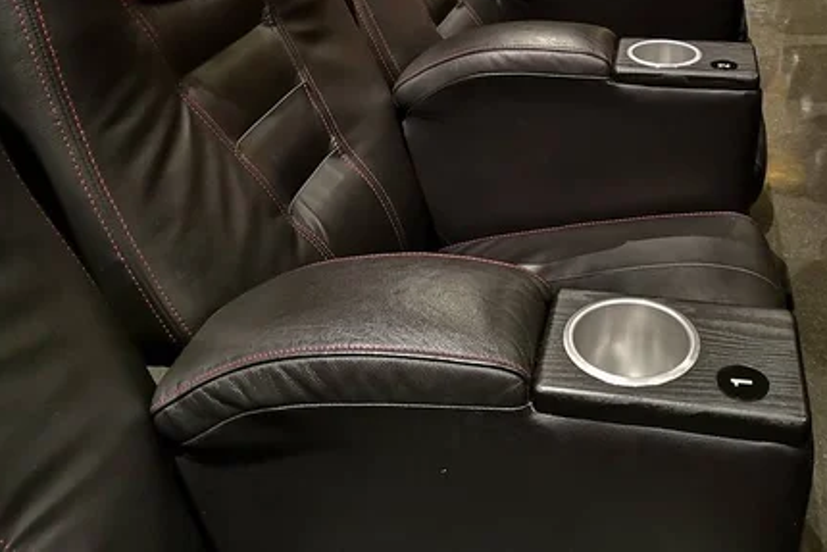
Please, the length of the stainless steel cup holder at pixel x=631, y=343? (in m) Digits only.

0.11

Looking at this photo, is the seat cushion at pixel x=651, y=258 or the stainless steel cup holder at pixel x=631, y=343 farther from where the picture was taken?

seat cushion

